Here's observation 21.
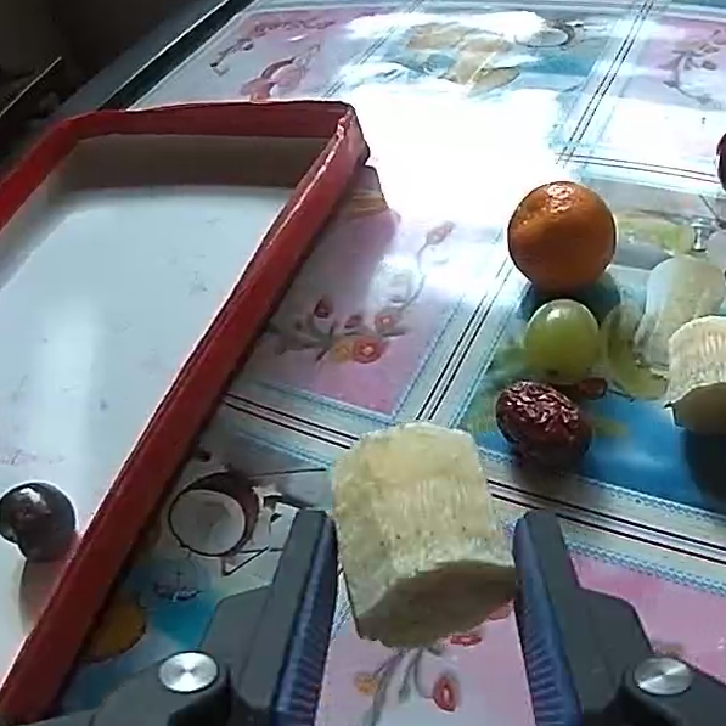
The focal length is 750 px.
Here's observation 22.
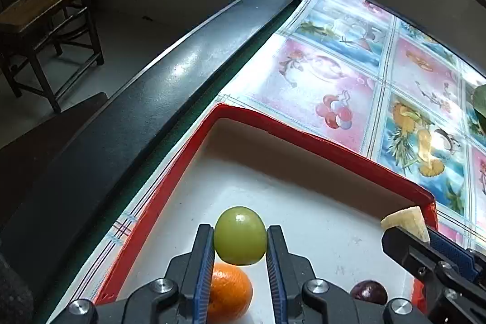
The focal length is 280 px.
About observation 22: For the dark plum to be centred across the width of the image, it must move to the left.
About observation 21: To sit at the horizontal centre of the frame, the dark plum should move right.
